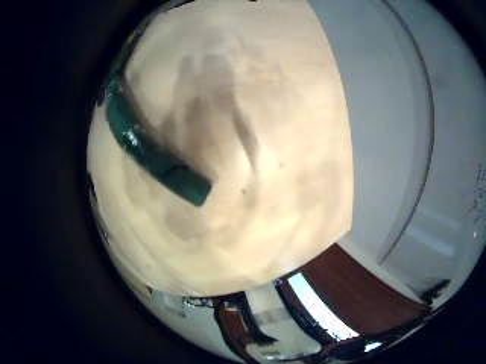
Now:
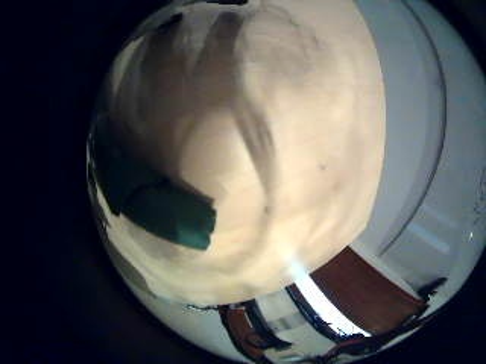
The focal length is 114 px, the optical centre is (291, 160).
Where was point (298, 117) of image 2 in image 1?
[260, 134]
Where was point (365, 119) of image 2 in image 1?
[320, 130]
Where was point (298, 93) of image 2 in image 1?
[259, 120]
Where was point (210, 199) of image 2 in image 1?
[209, 180]
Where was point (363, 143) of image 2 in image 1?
[321, 148]
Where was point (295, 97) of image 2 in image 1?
[258, 123]
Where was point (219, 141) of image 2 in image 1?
[216, 148]
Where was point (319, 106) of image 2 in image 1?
[275, 126]
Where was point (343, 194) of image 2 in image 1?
[308, 189]
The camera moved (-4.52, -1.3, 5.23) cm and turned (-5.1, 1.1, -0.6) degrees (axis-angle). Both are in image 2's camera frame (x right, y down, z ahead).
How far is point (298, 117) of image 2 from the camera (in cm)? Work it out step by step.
Match in image 1: (260, 134)
Lens distortion: small
Corrected for the turn = (260, 134) rotated by (5.1, -1.1, 0.6) degrees = (257, 123)
Parallax in x = 257 - 298 = -41 px
Pixels from centre = 257 - 291 = -34 px
Depth = (focal length * move right - pixels from centre * move ahead) / parallax = (114 * (-4.52) - (-34) * 5.23) / (-41) = (-515.28 - (-177.82)) / (-41) = -337.46 / (-41) = 8.2 cm
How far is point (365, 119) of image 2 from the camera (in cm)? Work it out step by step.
Match in image 1: (320, 130)
Lens distortion: too large to triangulate
Depth: about 11.8 cm
